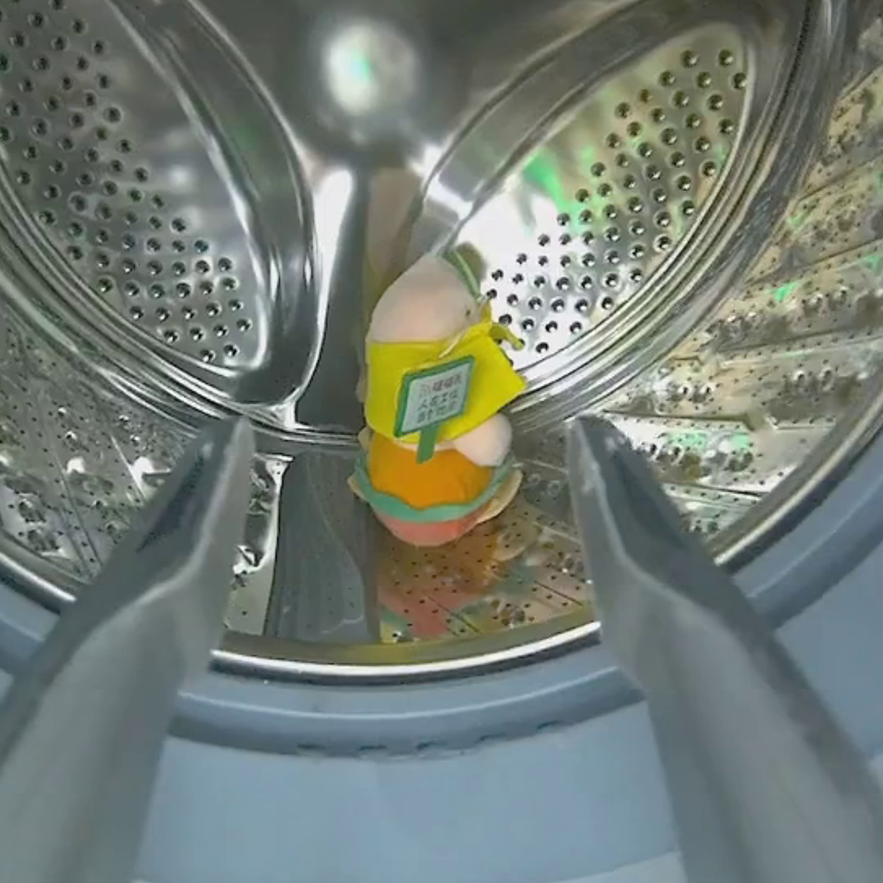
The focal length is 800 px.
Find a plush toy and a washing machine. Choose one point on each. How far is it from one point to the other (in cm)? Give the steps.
Plush toy: pixel (435, 478), depth: about 46.3 cm
Washing machine: pixel (595, 75), depth: about 47.6 cm
Difference across the image: about 25.8 cm
Depth difference = 47.6 - 46.3 = 1.3 cm
Distance = sqrt(difference across the image^2 + depth difference^2) = sqrt(25.8^2 + 1.3^2) = 25.8 cm
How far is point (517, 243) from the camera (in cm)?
52.5
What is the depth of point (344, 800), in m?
0.241
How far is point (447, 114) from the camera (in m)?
0.478
